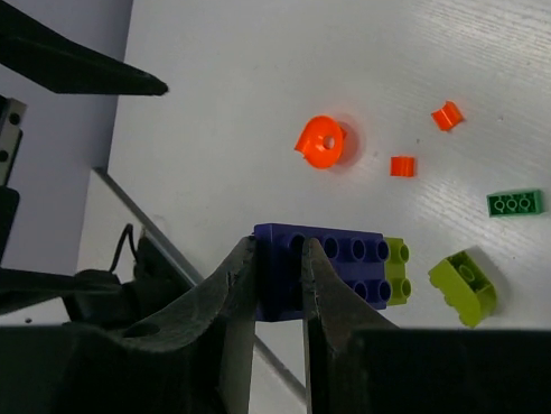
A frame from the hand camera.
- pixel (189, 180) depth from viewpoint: 22.5 inches
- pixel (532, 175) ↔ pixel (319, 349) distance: 11.9 inches
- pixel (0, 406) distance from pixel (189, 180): 21.7 inches
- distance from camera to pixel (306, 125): 16.5 inches
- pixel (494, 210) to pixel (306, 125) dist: 7.5 inches
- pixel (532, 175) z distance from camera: 11.1 inches
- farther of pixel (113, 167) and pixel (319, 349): pixel (113, 167)
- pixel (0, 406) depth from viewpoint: 1.3 inches
